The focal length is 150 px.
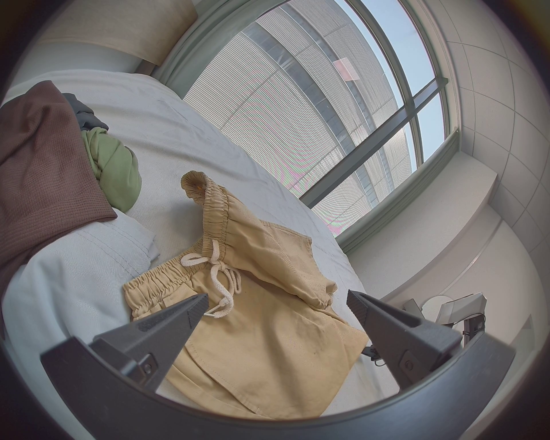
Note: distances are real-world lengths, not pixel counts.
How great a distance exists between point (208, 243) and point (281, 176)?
1180 mm

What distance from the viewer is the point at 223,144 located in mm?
640

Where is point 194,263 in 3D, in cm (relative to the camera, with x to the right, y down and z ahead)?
(-8.8, 4.7, 14.9)

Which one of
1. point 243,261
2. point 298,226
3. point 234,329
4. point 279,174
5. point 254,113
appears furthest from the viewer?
point 279,174

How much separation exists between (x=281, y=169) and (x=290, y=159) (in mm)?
109

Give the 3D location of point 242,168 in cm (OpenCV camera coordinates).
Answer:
(-13.2, -21.9, 59.7)

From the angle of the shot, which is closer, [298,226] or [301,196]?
[298,226]

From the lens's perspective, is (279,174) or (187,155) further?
(279,174)

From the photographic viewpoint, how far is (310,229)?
0.828m

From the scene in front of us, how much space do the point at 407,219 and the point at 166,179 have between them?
224.6 cm

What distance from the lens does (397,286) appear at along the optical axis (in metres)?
1.314

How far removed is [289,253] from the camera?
38.0 cm

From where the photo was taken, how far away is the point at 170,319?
2.06 inches

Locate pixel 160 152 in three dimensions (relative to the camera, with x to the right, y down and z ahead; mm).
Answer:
(-238, -143, 245)

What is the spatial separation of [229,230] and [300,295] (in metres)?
0.152

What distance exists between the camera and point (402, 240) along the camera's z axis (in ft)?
4.750

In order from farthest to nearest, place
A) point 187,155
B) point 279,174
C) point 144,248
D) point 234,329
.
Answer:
point 279,174, point 187,155, point 234,329, point 144,248

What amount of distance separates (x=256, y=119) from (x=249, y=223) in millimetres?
1066

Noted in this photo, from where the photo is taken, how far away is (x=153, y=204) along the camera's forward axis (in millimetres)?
176

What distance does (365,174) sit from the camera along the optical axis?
1359 mm

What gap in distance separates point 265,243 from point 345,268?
845 mm

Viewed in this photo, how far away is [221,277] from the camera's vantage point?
0.577ft

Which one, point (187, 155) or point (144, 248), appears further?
point (187, 155)
